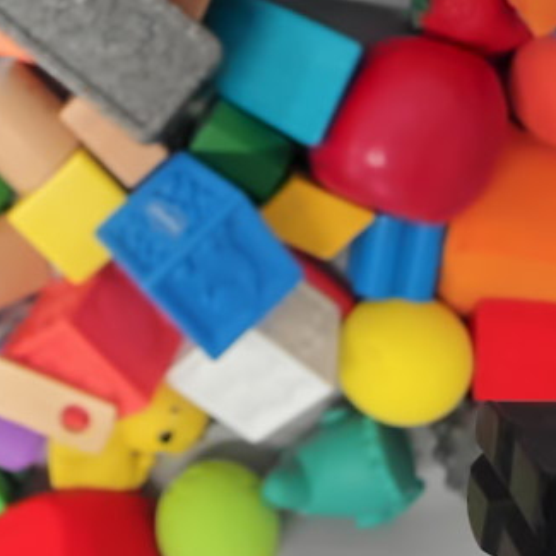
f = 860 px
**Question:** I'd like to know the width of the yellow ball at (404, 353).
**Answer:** ~60 mm.

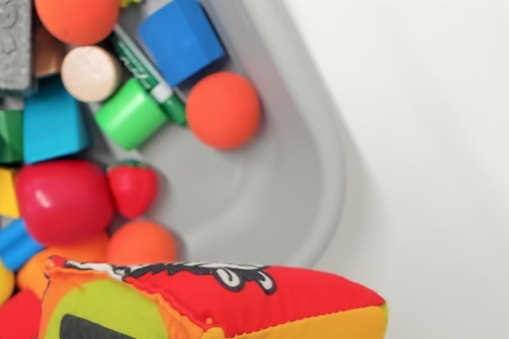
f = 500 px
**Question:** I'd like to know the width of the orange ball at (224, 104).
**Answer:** ~59 mm.

